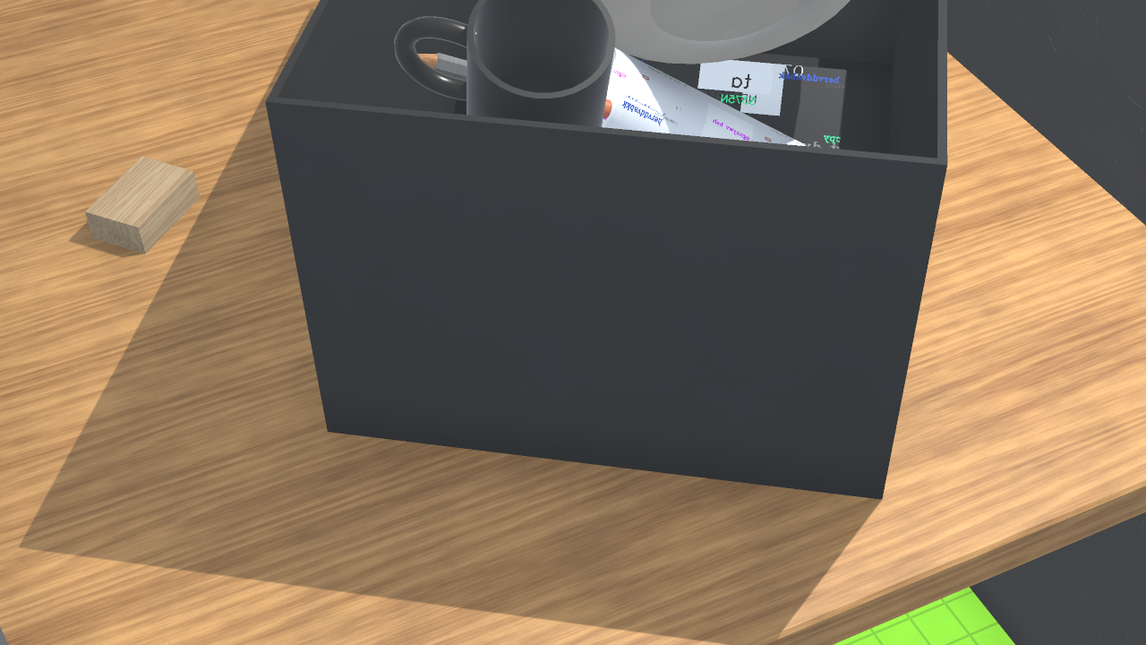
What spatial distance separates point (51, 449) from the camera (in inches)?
32.71

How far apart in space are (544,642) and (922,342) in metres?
0.295

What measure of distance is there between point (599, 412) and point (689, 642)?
0.127 m

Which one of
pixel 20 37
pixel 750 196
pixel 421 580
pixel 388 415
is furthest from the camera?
pixel 20 37

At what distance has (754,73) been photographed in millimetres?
903

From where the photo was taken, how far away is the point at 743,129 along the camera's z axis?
83.3cm

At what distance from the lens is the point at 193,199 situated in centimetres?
97.9

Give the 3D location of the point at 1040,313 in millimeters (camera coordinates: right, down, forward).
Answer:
(274, -5, 895)

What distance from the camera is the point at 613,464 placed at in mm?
814

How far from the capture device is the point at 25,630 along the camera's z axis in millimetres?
746

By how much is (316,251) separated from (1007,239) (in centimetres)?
44.1

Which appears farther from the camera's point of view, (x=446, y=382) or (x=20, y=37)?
(x=20, y=37)

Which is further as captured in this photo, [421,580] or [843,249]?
[421,580]

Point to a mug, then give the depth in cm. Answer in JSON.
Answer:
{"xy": [522, 59], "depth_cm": 76.4}

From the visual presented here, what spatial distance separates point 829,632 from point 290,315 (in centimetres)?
36.5

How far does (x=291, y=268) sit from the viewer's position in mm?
934

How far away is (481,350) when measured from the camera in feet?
2.531

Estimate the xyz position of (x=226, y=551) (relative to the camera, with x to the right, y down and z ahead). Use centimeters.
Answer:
(-17.7, 11.7, 77.9)
